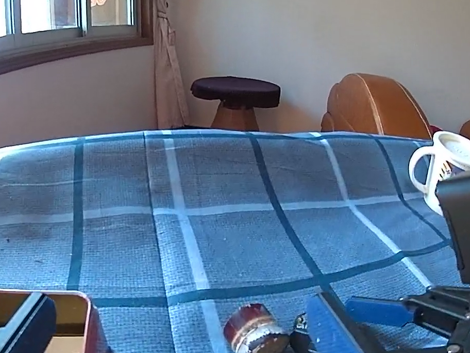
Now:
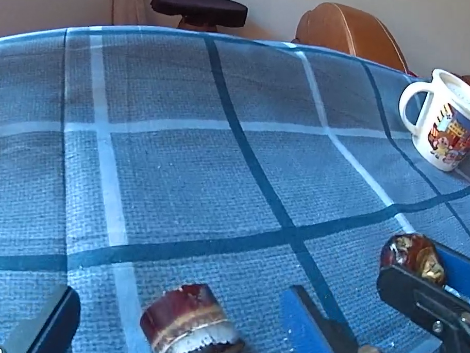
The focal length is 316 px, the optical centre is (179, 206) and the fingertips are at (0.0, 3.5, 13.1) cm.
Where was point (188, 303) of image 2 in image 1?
[254, 313]
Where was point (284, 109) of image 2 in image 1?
[313, 189]
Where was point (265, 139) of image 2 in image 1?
[300, 215]
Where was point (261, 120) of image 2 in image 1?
[296, 201]
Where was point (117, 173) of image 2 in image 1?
[196, 243]
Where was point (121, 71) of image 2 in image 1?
[191, 168]
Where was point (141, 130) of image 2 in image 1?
[209, 213]
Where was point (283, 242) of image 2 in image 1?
[315, 284]
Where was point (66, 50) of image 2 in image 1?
[147, 150]
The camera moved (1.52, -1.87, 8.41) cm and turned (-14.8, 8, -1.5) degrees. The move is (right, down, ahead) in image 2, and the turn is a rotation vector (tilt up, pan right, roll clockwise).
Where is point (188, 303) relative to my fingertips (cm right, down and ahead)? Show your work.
Match in image 1: (254, 313)
Lens distortion: too large to triangulate
Depth by eye ≈ 11.4 cm
Right of the camera = (x - centre x) · depth / focal length = (188 - 179) · 11.4 / 316 = 0.3 cm
Down from the camera = (y - centre y) · depth / focal length = (303 - 206) · 11.4 / 316 = 3.5 cm
Offset = (right, down, depth) - fingertips = (0.3, 3.5, 11.4) - (0.0, 3.5, 13.1) = (0.3, 0.0, -1.7) cm
If I closed now, would that point be between the fingertips? yes
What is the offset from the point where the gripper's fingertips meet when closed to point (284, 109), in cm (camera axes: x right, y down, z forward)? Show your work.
Match in image 1: (313, 189)
Lens distortion: too large to triangulate
Depth by eye ≈ 26.8 cm
Right of the camera ≈ 9.6 cm
Down from the camera ≈ -8.9 cm
Offset = (right, down, depth) - fingertips = (9.6, -8.9, 26.8) - (0.0, 3.5, 13.1) = (9.6, -12.4, 13.7) cm
If I closed now, would that point be between the fingertips? no
